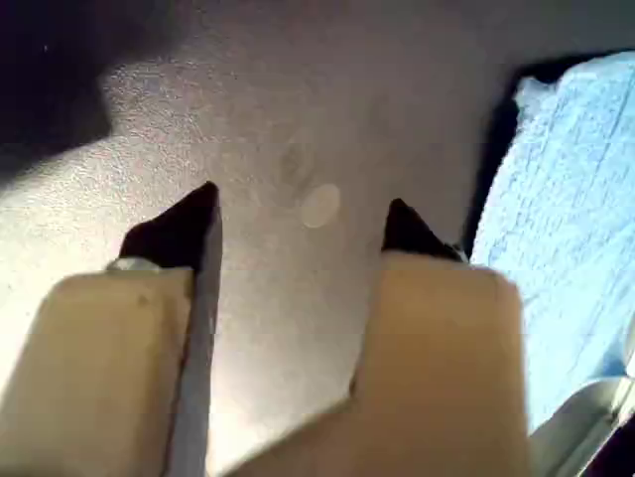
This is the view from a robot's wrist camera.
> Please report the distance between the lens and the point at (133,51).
I'd estimate 3.1 in.
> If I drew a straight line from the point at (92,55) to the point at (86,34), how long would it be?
I'd say 0.1 in.
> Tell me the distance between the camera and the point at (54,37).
2.8 in from the camera.
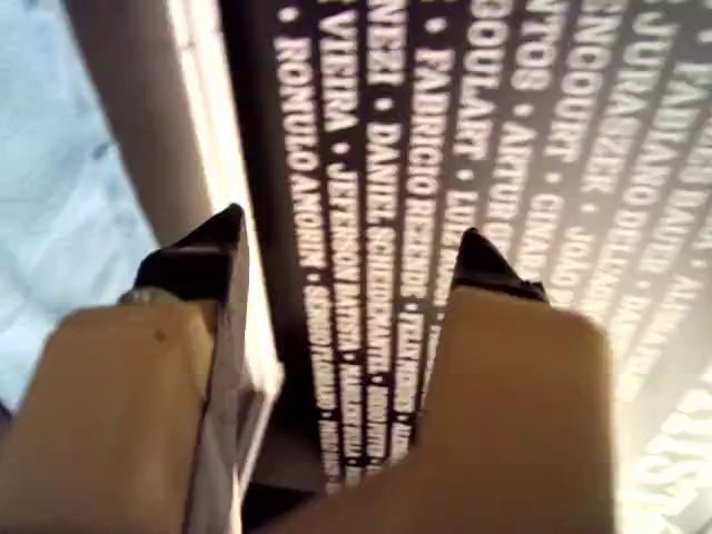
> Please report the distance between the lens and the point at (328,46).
I'd estimate 20.9 in.
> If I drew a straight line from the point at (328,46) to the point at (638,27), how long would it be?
I'd say 10.2 in.
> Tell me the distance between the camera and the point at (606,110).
20.8 in from the camera.
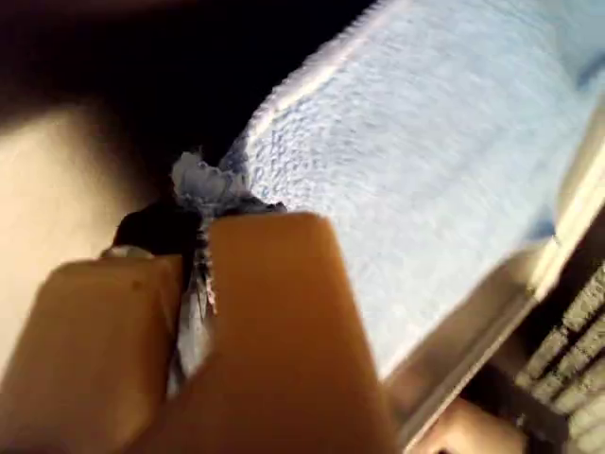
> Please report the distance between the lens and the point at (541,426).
I'd estimate 43.4 in.
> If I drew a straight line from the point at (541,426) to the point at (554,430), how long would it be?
I'd say 1.5 in.
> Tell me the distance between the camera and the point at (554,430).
43.8 in from the camera.
